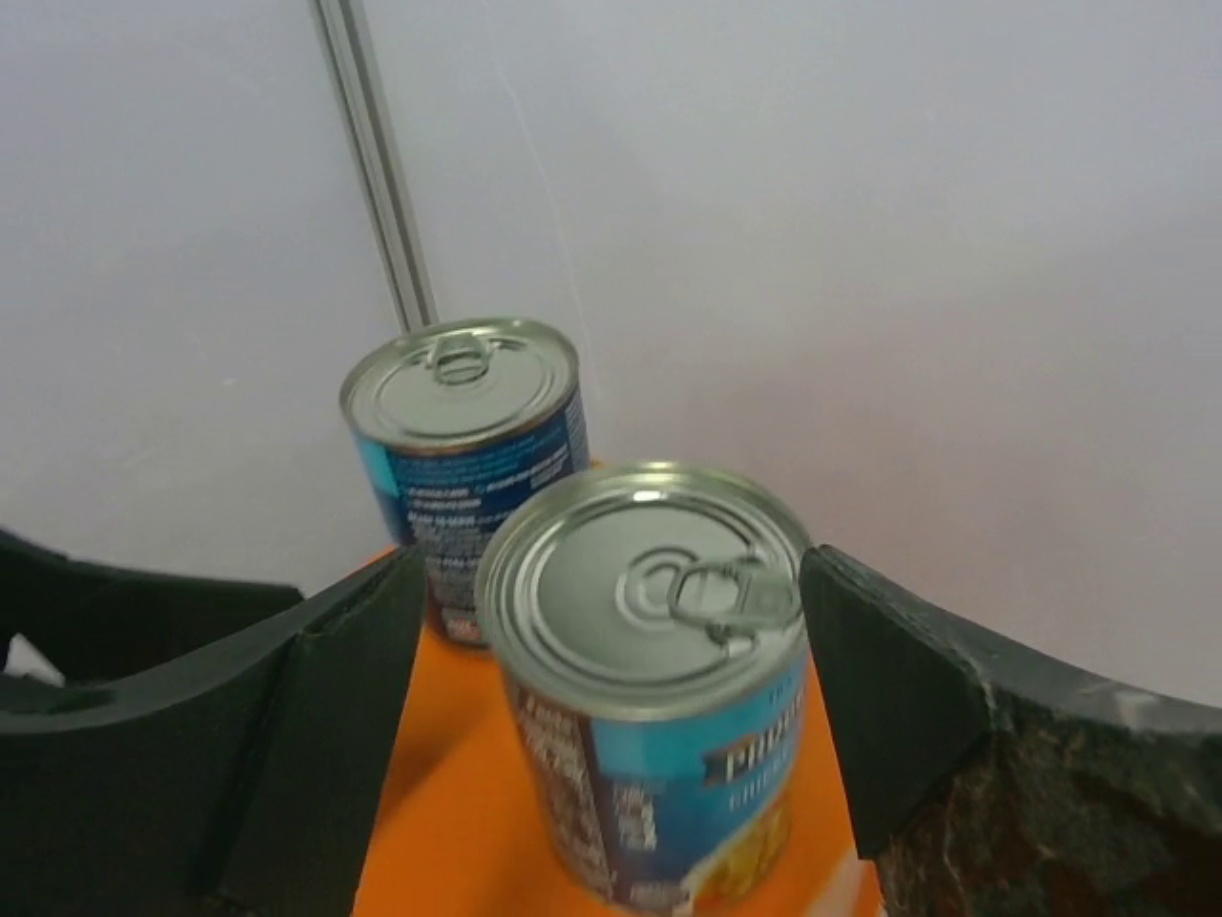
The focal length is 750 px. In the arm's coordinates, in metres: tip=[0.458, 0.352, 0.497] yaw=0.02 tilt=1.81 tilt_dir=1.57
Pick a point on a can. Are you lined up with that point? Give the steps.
Can: pixel (638, 602)
Going straight down, the gripper lands at: (625, 662)
Gap right in the image ≈ 0.003 m
Gap up in the image ≈ 0.018 m
Image right, in the arm's axes = (cos(yaw), sin(yaw)) = (cos(0.02), sin(0.02)) = (1.000, 0.020)
Image up, in the arm's axes = (-sin(yaw), cos(yaw)) = (-0.020, 1.000)
Move = gap right × image right + gap up × image up = 0.003 × (1.000, 0.020) + 0.018 × (-0.020, 1.000) = (0.003, 0.018) m
Goal = tip + move = (0.458, 0.352) + (0.003, 0.018) = (0.461, 0.370) m
Length of the move = √(0.003² + 0.018²) = 0.018 m
Lined up (within 0.02 m)? 0.018 < 0.02, so yes
